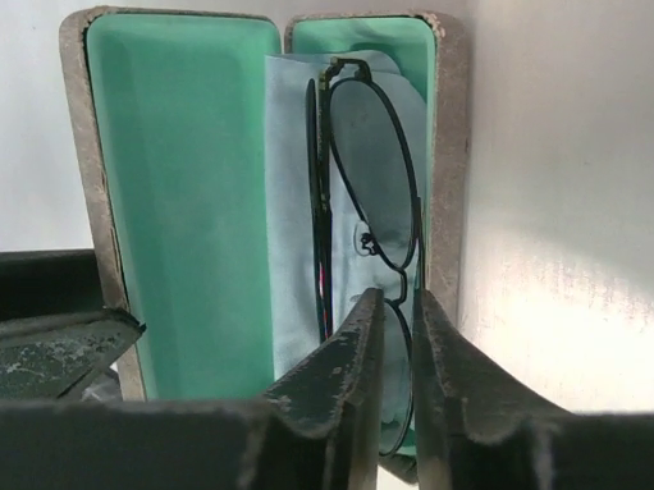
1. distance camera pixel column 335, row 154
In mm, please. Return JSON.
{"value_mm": 185}
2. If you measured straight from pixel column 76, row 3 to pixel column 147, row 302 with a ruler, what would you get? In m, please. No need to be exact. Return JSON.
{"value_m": 0.24}
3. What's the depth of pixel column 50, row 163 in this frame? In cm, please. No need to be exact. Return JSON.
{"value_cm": 44}
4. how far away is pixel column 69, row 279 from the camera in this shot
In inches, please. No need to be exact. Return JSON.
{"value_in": 7}
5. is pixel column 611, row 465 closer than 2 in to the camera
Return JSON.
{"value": true}
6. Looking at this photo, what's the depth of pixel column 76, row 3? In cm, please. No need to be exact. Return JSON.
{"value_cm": 34}
